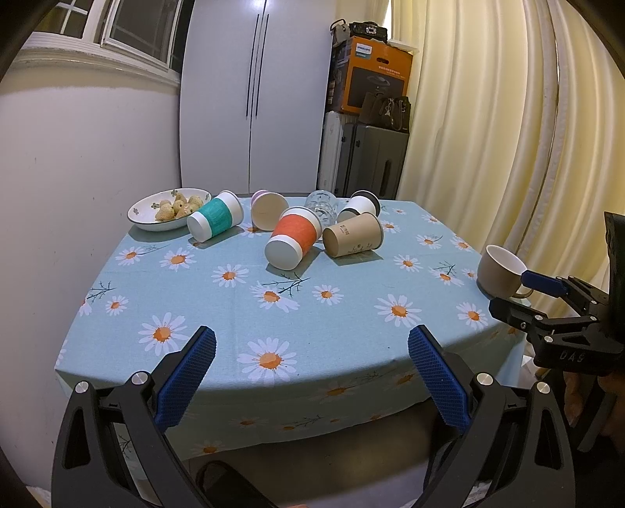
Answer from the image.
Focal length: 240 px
- Depth to the spot at pixel column 438, row 147, please. (in mm) Digits only.
= 1086
- Is the spot at pixel column 371, row 378 farther from the camera than the spot at pixel column 174, row 149?
= No.
- Could you estimate how far the spot at pixel column 389, row 123 is from the camera? (in mm) Digits only.
= 1154
- which one is more distant the spot at pixel column 270, row 128 or the spot at pixel column 120, row 191
= spot at pixel column 270, row 128
